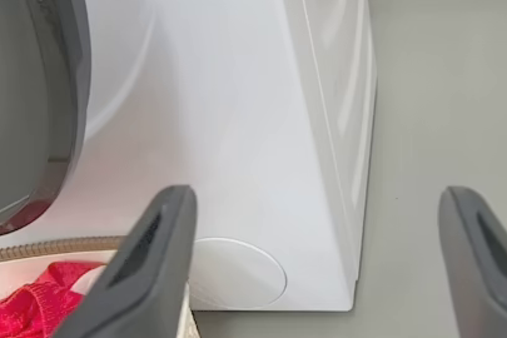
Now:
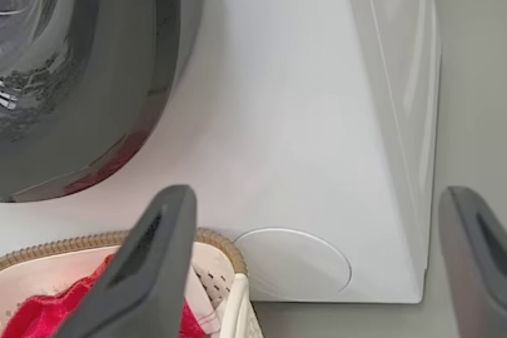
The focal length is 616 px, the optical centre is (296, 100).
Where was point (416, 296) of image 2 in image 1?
[347, 304]
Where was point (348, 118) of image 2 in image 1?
[285, 133]
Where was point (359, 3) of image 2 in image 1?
[298, 29]
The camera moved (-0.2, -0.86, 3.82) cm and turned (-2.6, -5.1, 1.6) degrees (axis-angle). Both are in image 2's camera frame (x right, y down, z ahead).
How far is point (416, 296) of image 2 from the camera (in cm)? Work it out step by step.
Match in image 1: (347, 304)
Lens distortion: small
Without the rotation = (347, 304) rotated by (2.6, 5.1, -1.6) degrees = (407, 273)
Shift in y = 273 - 296 = -23 px
Pixels from centre = 273 - 100 = 173 px
Depth = (focal length * move down - pixels from centre * move ahead) / shift = (616 * (-0.86) - 173 * 3.82) / (-23) = (-529.76 - 660.86) / (-23) = -1190.62 / (-23) = 51.8 cm
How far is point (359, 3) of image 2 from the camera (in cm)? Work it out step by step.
Match in image 1: (298, 29)
Lens distortion: small
Without the rotation = (298, 29) rotated by (2.6, 5.1, -1.6) degrees = (351, -1)
Shift in x = 351 - 359 = -8 px, too small to triangulate
Estimated depth ≈ 38.0 cm
